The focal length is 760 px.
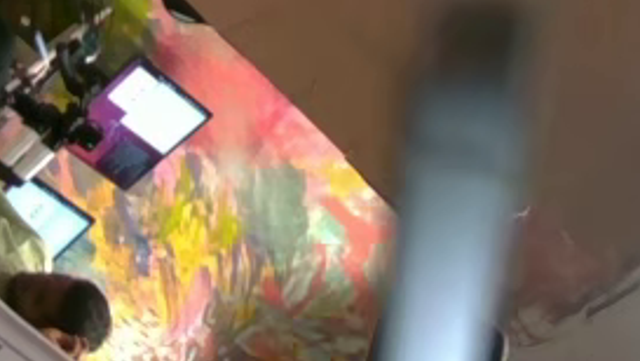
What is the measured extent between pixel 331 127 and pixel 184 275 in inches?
88.58

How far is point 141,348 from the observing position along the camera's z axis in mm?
3359

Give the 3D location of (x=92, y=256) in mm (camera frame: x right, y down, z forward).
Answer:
(-861, 288, 3050)

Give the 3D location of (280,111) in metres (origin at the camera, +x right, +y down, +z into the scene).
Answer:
(-0.133, -0.247, 2.714)

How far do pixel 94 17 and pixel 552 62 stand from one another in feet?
5.801

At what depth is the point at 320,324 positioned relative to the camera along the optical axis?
11.005 feet

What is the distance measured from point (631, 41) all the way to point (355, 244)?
232.2cm

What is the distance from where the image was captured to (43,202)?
2418 millimetres

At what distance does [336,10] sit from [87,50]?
5.091ft

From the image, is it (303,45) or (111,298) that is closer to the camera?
(303,45)

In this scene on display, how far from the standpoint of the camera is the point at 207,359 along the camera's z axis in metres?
3.424

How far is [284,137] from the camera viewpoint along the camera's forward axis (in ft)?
9.111

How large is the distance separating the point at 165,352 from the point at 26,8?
1700 millimetres

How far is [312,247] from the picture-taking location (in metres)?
3.106

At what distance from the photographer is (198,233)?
301.6 cm

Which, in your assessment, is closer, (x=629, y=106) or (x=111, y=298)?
(x=629, y=106)

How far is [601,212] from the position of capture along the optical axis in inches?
38.66

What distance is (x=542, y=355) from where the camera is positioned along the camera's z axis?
128.79 inches

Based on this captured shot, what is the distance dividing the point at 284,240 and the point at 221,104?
0.663 meters

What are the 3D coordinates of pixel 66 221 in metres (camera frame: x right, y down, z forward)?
(-0.791, 0.126, 2.517)
